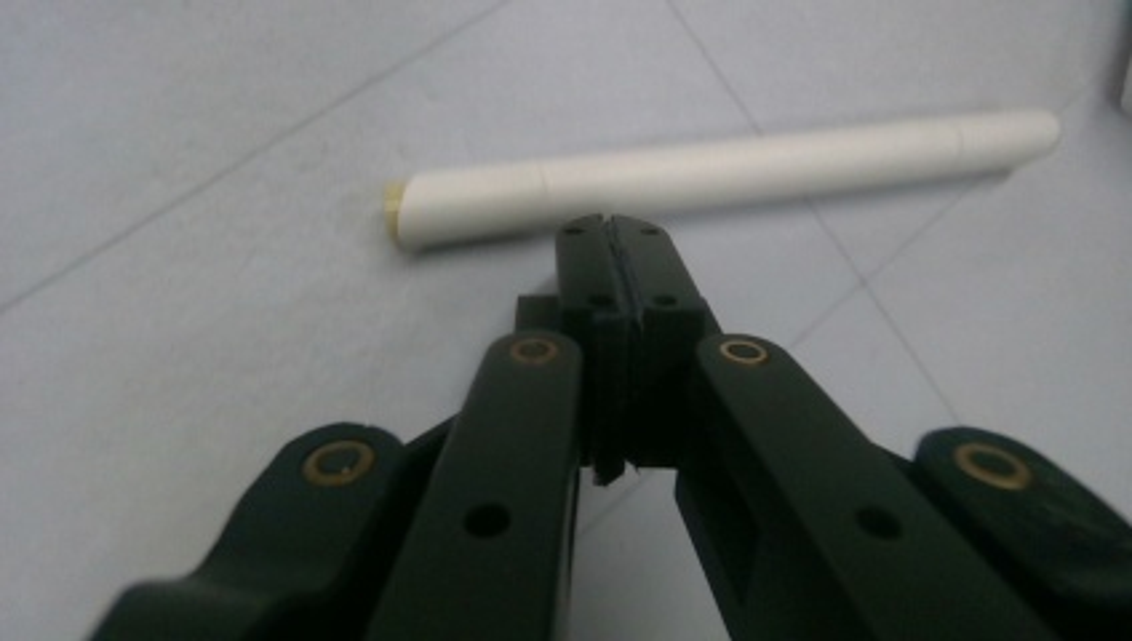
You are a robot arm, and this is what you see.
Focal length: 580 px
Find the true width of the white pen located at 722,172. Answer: 13 millimeters
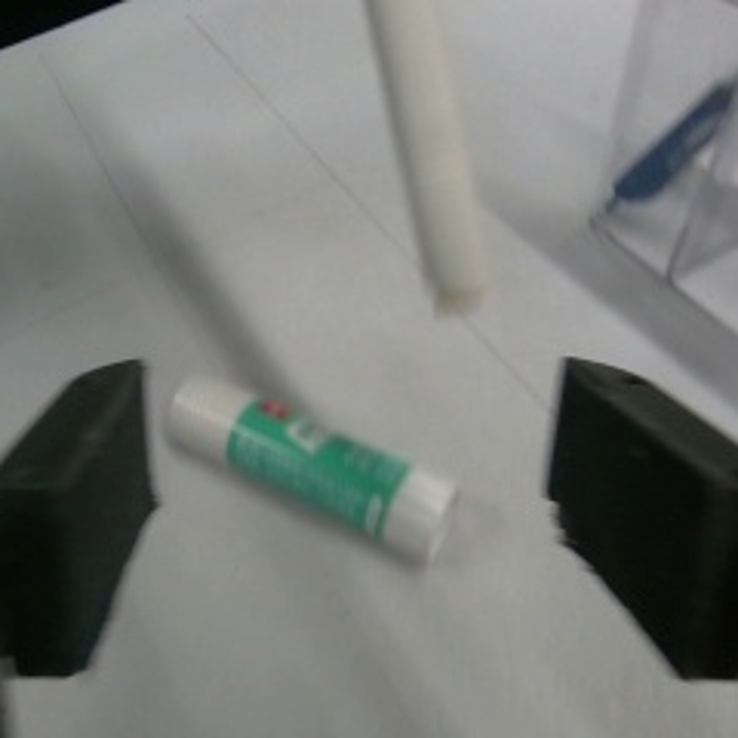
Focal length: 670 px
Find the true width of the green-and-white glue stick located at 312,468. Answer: 24 millimeters
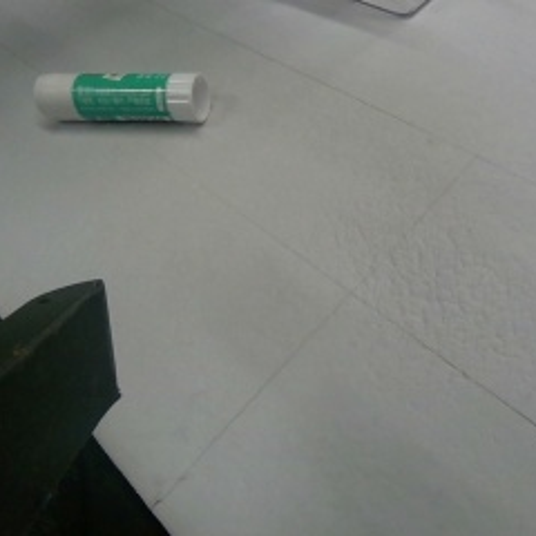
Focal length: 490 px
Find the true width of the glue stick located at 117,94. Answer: 24 millimeters
